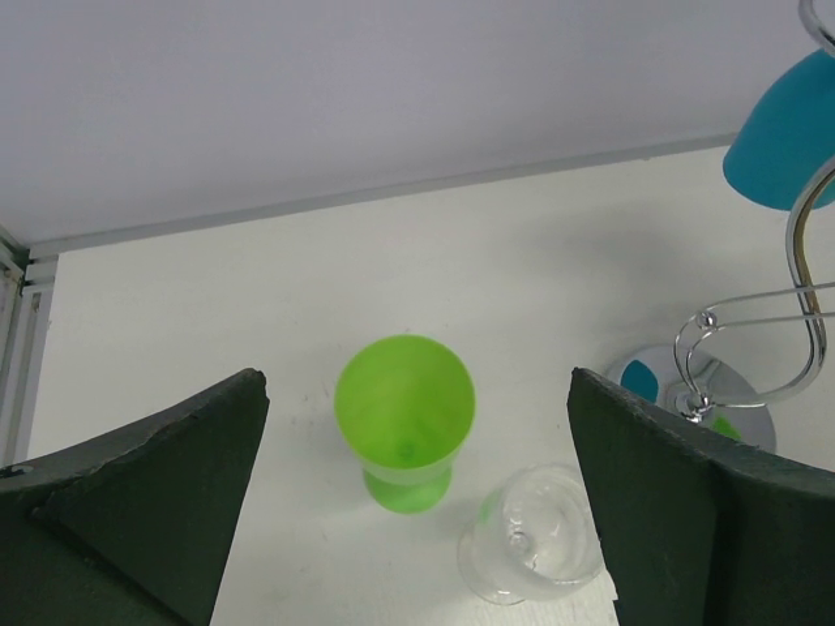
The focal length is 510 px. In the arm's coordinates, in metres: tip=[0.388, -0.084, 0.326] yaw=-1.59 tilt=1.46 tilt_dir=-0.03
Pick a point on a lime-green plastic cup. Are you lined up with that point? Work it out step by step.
Lime-green plastic cup: at (405, 403)
Spot straight below the gripper: (409, 551)
Gap right in the image ≈ -0.006 m
Gap up in the image ≈ 0.085 m
Image right, in the arm's axes = (cos(yaw), sin(yaw)) = (cos(-1.59), sin(-1.59)) = (-0.019, -1.000)
Image up, in the arm's axes = (-sin(yaw), cos(yaw)) = (1.000, -0.019)
Move = gap right * image right + gap up * image up = -0.006 * (-0.019, -1.000) + 0.085 * (1.000, -0.019) = (0.085, 0.004) m
Target = tip + move = (0.388, -0.084) + (0.085, 0.004) = (0.473, -0.080) m
Length of the move = sqrt(0.085^2 + 0.004^2) = 0.085 m
Lined up (within 0.02 m)? 0.085 >= 0.02, so no
